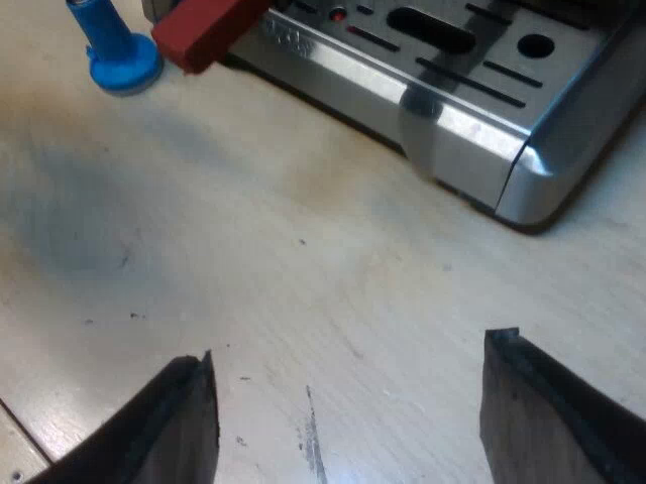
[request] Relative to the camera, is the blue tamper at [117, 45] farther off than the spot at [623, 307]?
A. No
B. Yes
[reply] B. Yes
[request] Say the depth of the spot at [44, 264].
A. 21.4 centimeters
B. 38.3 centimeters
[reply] B. 38.3 centimeters
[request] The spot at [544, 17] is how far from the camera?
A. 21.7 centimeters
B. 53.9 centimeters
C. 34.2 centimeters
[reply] C. 34.2 centimeters
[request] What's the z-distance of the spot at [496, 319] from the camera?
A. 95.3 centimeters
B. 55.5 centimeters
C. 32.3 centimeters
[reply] C. 32.3 centimeters
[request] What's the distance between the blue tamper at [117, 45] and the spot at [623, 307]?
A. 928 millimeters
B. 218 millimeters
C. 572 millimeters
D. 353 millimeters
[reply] D. 353 millimeters
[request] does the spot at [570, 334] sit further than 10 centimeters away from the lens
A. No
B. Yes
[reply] B. Yes
